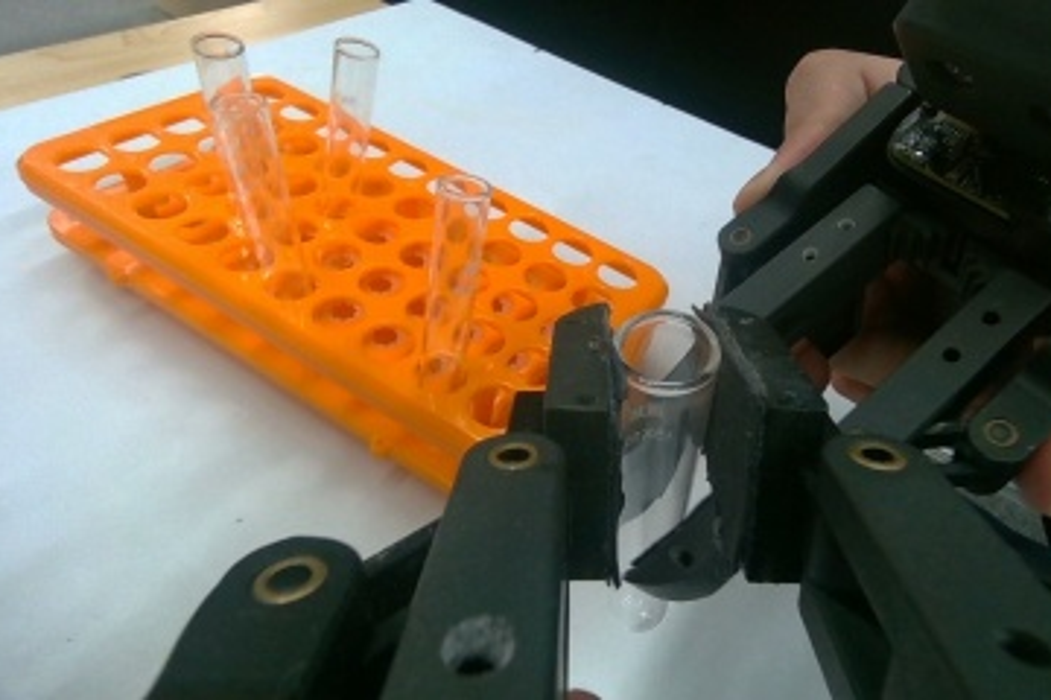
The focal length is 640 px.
If we cropped this photo down to only its right half, would the part of the orange plastic rack @ (x=129, y=182) still be in it? No.
Dragging the orange plastic rack @ (x=129, y=182) to the left in the image: away from the centre or toward the centre? Away from the centre.
